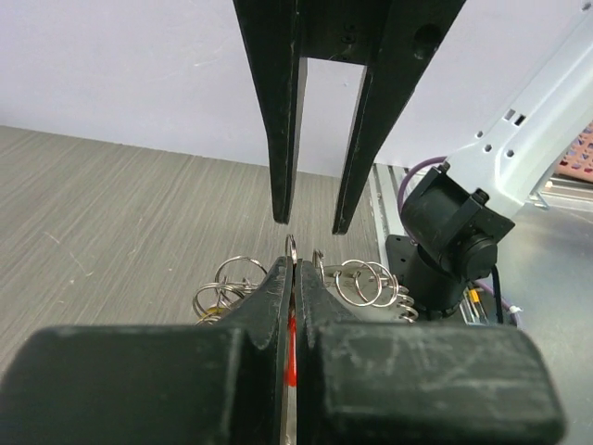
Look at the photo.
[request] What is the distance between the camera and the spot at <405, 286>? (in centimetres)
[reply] 39.9
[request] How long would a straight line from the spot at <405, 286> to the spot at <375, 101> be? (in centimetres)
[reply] 31.7
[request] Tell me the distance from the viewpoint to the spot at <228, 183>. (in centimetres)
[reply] 55.2
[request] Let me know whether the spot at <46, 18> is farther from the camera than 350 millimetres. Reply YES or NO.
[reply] YES.
